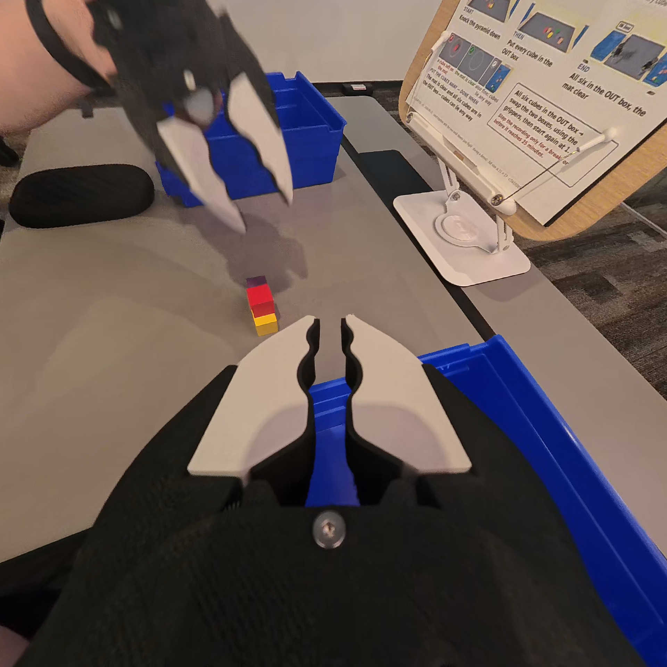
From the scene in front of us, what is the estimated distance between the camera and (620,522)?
19.1 cm

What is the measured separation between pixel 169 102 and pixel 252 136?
0.057 m

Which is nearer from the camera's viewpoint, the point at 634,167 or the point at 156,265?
the point at 634,167

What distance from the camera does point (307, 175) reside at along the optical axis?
0.496m

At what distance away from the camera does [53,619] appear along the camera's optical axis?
4.3 cm

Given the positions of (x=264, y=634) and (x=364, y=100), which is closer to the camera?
(x=264, y=634)

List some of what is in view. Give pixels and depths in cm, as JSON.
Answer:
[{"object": "instruction board", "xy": [541, 90], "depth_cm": 27.6}, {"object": "red cube", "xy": [260, 298], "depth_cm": 31.6}, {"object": "grey mat", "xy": [108, 343], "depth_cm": 32.4}]

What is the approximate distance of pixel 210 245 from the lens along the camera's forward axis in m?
0.419

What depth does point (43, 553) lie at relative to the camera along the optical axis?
0.705ft

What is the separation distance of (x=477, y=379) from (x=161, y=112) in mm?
342

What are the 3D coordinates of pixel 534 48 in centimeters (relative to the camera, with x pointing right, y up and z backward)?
(20.0, 28.3, -27.8)

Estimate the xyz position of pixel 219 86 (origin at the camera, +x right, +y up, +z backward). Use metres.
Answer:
(-0.082, 0.177, -0.201)

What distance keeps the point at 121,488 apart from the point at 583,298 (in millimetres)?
1959

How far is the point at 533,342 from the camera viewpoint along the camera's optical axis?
38.2 cm

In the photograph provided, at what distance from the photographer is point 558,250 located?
1655 mm

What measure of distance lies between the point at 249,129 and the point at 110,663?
0.900 feet

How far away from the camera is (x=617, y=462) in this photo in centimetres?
30.7

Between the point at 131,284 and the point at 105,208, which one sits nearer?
the point at 131,284
